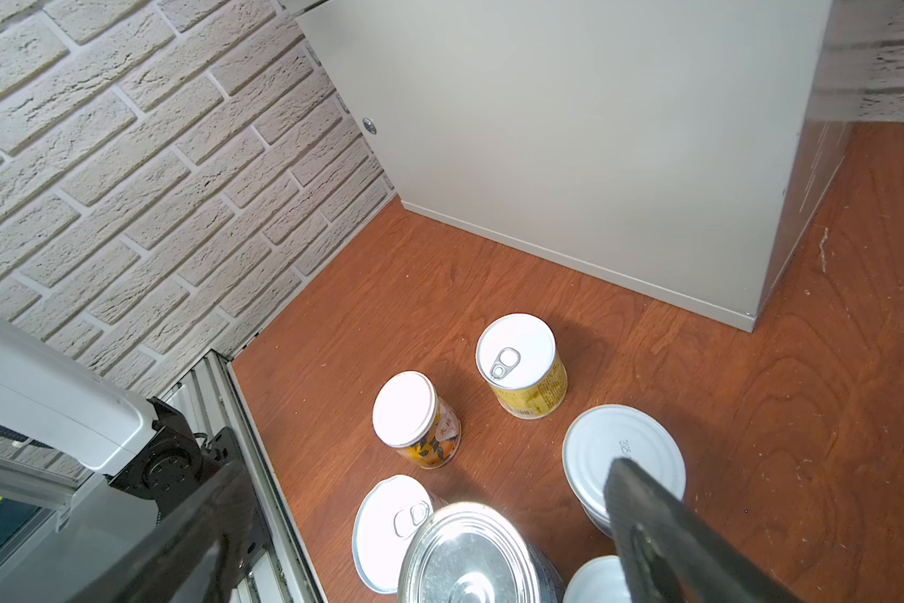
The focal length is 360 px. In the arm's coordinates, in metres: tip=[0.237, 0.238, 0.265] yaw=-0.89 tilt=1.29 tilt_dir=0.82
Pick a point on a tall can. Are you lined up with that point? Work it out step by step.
Tall can: pixel (521, 367)
Where the gripper would land if lowered vertically: (565, 581)
Gap right in the picture ~ 0.000 m
Gap up in the picture ~ 0.143 m
Picture right, in the arm's axes = (cos(yaw), sin(yaw)) = (cos(-0.89), sin(-0.89)) = (0.629, -0.777)
Picture up, in the arm's axes = (-sin(yaw), cos(yaw)) = (0.777, 0.629)
Move = gap right * picture right + gap up * picture up = 0.000 * (0.629, -0.777) + 0.143 * (0.777, 0.629) = (0.111, 0.090) m
Goal = tip + move = (0.237, 0.238) + (0.111, 0.090) = (0.348, 0.328) m
Distance to move = sqrt(0.111**2 + 0.090**2) = 0.143 m
Lined up (within 0.02 m)? 0.143 >= 0.02, so no
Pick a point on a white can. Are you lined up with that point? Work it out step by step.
White can: pixel (610, 432)
Where the gripper would land if lowered vertically: (565, 581)
Gap right in the picture ~ 0.053 m
Gap up in the picture ~ 0.077 m
Picture right, in the arm's axes = (cos(yaw), sin(yaw)) = (cos(-0.89), sin(-0.89)) = (0.629, -0.777)
Picture up, in the arm's axes = (-sin(yaw), cos(yaw)) = (0.777, 0.629)
Move = gap right * picture right + gap up * picture up = 0.053 * (0.629, -0.777) + 0.077 * (0.777, 0.629) = (0.093, 0.007) m
Goal = tip + move = (0.237, 0.238) + (0.093, 0.007) = (0.330, 0.245) m
Distance to move = sqrt(0.093**2 + 0.007**2) = 0.093 m
Lined up (within 0.02 m)? 0.093 >= 0.02, so no
